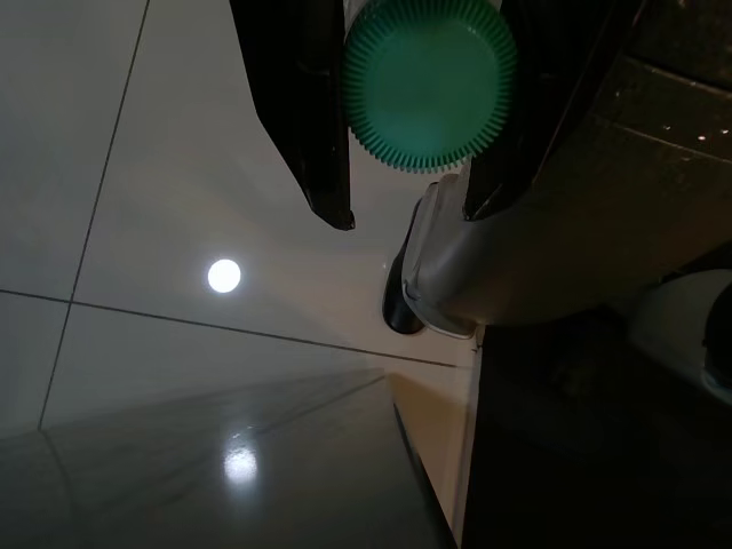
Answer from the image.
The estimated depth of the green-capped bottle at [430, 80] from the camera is 73 millimetres.
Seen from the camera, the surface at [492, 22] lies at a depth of 68 millimetres.
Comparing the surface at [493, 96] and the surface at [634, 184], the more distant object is the surface at [634, 184].
